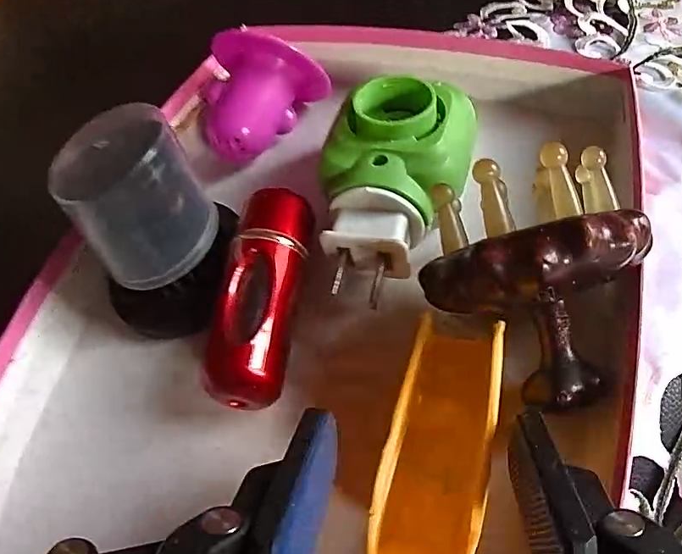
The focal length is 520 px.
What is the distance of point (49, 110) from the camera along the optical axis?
0.299 meters

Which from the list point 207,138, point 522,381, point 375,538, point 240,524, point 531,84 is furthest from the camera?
point 207,138

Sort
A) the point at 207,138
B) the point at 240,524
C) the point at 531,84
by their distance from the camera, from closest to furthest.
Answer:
the point at 240,524
the point at 531,84
the point at 207,138

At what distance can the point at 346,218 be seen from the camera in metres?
0.159

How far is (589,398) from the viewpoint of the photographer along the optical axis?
4.77 inches

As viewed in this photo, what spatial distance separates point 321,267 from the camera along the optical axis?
18.1 cm

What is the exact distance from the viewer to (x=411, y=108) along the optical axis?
0.174 metres

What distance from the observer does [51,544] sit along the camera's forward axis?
0.140 m

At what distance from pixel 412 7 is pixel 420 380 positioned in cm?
24.7

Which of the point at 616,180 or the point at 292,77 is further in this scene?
the point at 292,77

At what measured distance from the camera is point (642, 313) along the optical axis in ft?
0.389

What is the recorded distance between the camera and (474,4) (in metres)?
0.280

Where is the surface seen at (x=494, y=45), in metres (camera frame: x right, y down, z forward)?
(0.063, -0.100, 0.201)

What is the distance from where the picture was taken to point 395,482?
0.389 feet

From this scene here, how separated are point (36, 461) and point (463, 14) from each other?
0.307 metres

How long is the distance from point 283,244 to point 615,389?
10.5cm

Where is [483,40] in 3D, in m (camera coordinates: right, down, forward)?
(0.058, -0.103, 0.202)

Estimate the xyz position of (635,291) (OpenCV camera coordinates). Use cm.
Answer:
(7.9, 0.4, 12.4)

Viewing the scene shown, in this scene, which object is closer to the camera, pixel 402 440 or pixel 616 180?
pixel 402 440

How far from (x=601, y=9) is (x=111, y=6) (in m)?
0.392

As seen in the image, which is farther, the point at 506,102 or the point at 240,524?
the point at 506,102

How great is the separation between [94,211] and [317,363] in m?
0.082

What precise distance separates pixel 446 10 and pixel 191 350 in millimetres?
239
